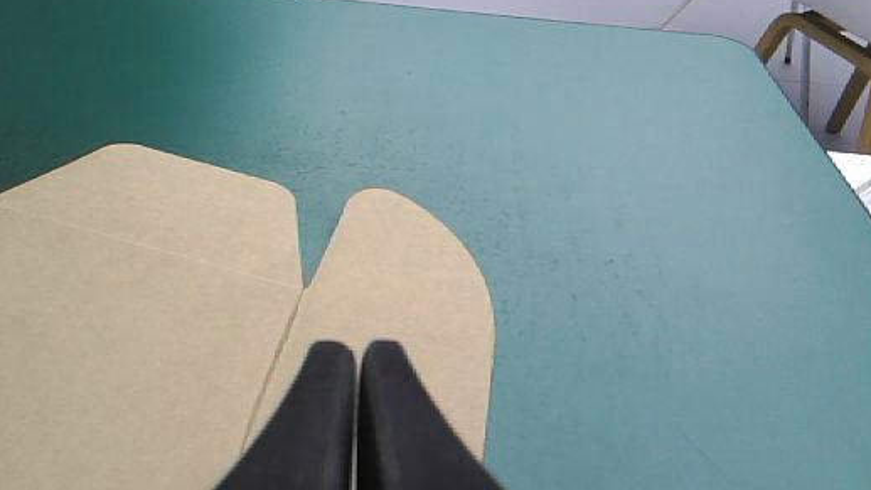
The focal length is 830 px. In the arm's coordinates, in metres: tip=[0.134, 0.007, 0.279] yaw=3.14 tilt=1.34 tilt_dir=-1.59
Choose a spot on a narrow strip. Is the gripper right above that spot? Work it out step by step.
Narrow strip: at (400, 273)
Going straight down, the gripper lands: below the image
Offset right in the image ≈ 0.042 m
Offset up in the image ≈ 0.265 m
Image right, in the arm's axes = (cos(yaw), sin(yaw)) = (cos(3.14), sin(3.14)) = (-1.000, 0.002)
Image up, in the arm's axes = (-sin(yaw), cos(yaw)) = (-0.002, -1.000)
Move = offset right · image right + offset up · image up = 0.042 · (-1.000, 0.002) + 0.265 · (-0.002, -1.000) = (-0.043, -0.265) m
Goal = tip + move = (0.134, 0.007) + (-0.043, -0.265) = (0.091, -0.258) m
Distance to move = √((-0.043)² + (-0.265)²) = 0.268 m
Lined up (within 0.02 m)? 0.268 ≥ 0.02, so no
